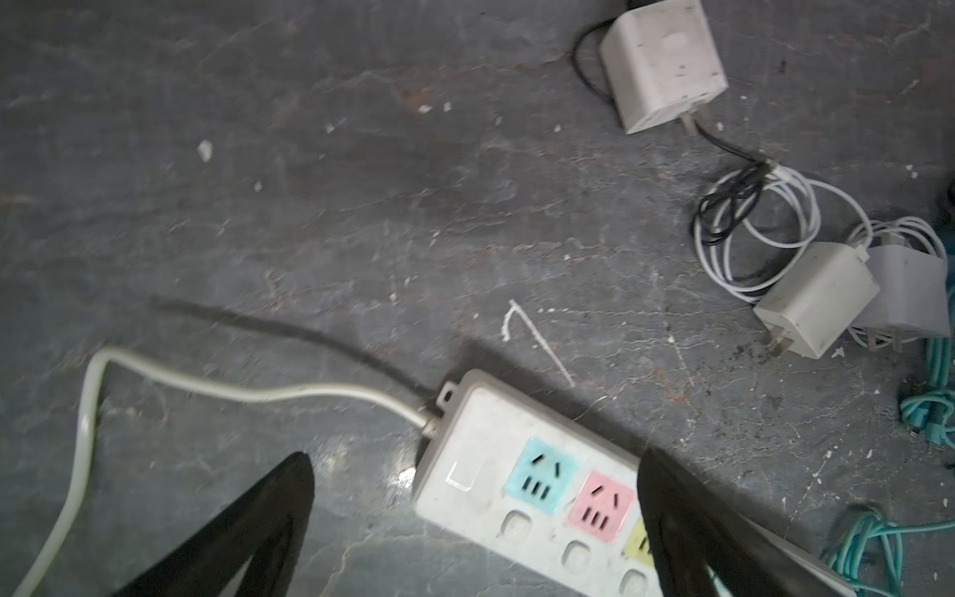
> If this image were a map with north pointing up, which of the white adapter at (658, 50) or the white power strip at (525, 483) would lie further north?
the white adapter
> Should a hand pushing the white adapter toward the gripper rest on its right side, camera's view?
yes
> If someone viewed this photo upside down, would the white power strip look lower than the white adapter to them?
no
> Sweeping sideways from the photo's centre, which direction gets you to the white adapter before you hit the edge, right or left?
right
